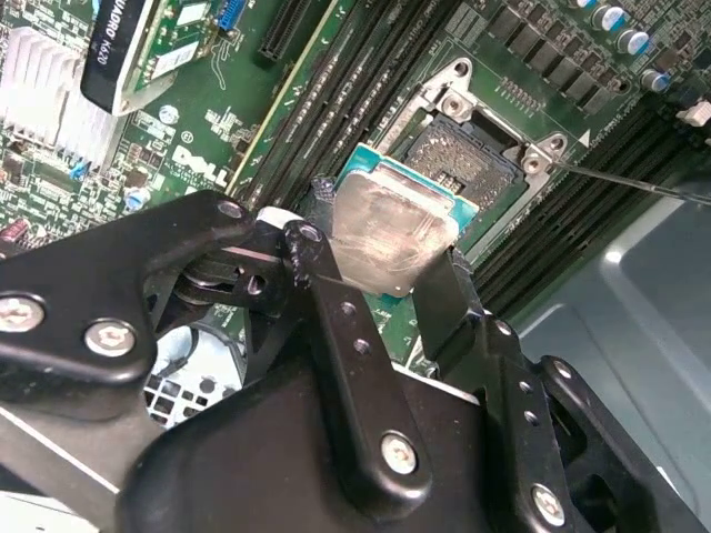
<question>what depth is the spot at (42,193) at
Give it in inches. Use a full sentence.</question>
<answer>The camera sees the spot at (42,193) at a depth of 8.2 in.</answer>
<question>between the spot at (662,464) and the spot at (480,163) which is further from camera
Use a full sentence.</question>
<answer>In this photo, of the spot at (662,464) and the spot at (480,163), the more distant one is the spot at (480,163).</answer>
<question>closer one? the spot at (268,338) / the spot at (309,405)
Use a full sentence.</question>
<answer>Comparing the spot at (268,338) with the spot at (309,405), the nearer to the camera is the spot at (309,405).</answer>
<question>The spot at (397,425) — depth in inches? Use a full sentence.</question>
<answer>The spot at (397,425) has a depth from the camera of 2.6 in.</answer>
<question>17 in — is the spot at (557,159) closer than that to the camera?</question>
<answer>yes</answer>
